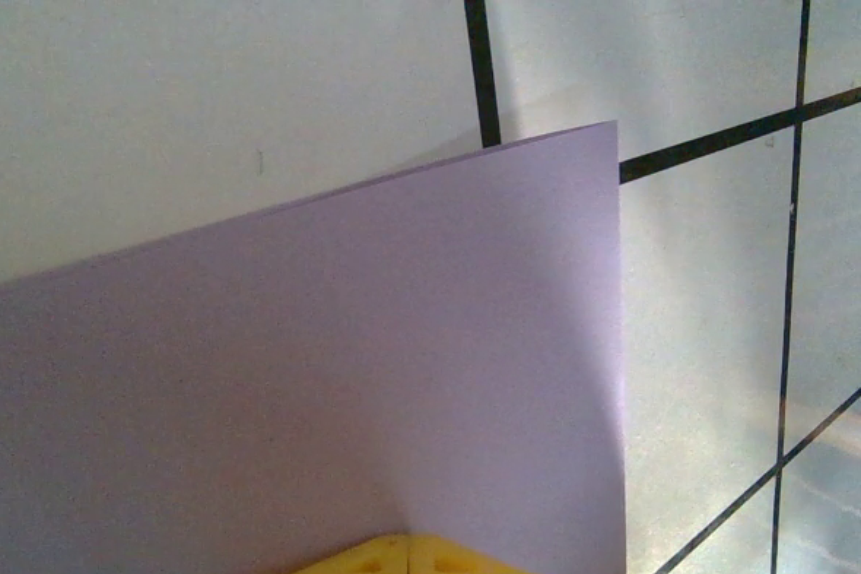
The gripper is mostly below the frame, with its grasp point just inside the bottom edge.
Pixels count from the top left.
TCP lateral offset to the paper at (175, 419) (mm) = left: 27
